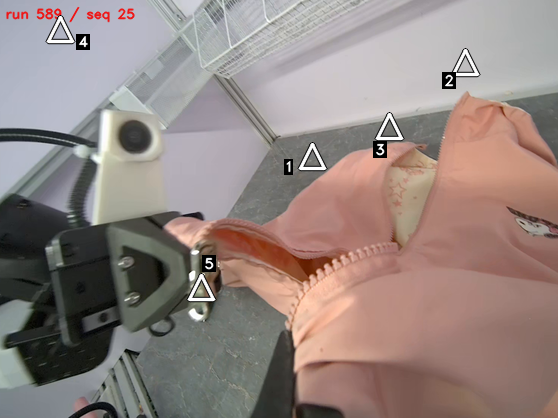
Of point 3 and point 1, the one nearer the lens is point 3.
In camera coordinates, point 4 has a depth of 55.9 cm.
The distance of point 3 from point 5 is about 55.2 cm.
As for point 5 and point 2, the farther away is point 2.
